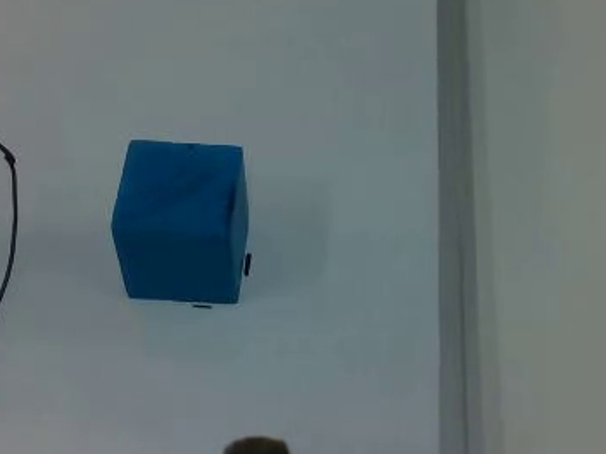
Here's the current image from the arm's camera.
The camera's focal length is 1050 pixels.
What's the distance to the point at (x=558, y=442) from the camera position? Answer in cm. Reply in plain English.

The depth of the point at (x=558, y=442) is 42 centimetres.

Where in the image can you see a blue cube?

(x=182, y=220)

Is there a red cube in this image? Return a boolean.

False

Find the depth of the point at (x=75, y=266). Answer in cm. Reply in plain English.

The distance from the camera to the point at (x=75, y=266) comes out to 48 centimetres.

